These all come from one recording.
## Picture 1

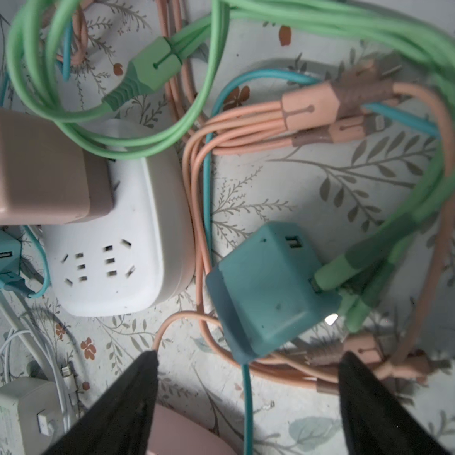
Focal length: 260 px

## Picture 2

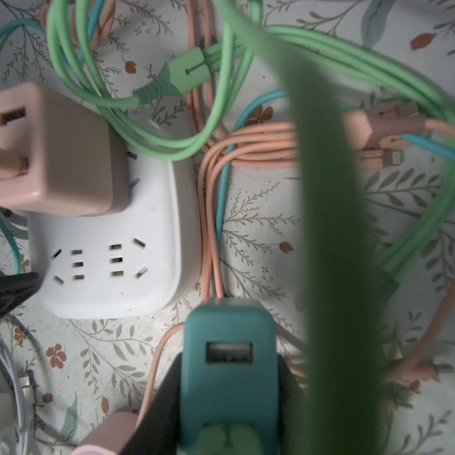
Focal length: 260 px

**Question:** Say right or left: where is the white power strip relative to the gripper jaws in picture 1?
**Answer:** left

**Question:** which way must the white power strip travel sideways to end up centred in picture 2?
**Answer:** right

